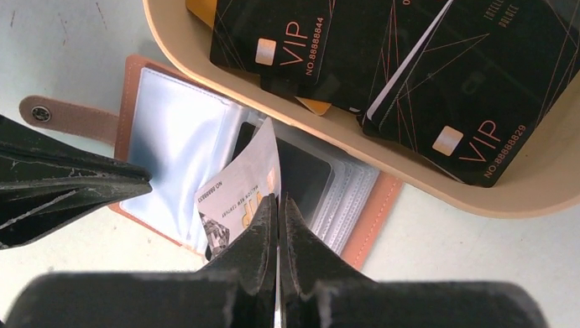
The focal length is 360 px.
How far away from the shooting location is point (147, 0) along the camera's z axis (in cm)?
14.4

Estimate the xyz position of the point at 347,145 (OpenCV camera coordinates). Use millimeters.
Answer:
(23, -7, 146)

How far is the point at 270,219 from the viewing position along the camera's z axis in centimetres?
11.5

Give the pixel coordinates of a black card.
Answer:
(303, 180)

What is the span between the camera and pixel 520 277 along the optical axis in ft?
0.586

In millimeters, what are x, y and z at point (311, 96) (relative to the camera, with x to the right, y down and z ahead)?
(10, -31, 167)

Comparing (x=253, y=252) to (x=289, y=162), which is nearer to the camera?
(x=253, y=252)

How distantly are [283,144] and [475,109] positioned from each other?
0.082m

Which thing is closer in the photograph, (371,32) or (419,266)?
(371,32)

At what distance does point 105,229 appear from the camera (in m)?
0.242

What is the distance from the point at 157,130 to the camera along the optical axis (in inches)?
7.88

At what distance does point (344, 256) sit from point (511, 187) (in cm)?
8.6

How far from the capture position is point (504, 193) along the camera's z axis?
0.486ft

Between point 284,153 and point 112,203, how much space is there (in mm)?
113

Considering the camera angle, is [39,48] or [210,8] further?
[39,48]

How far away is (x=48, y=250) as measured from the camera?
0.263 metres

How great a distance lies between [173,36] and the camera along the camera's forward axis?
15.6cm

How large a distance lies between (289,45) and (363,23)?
0.033 m
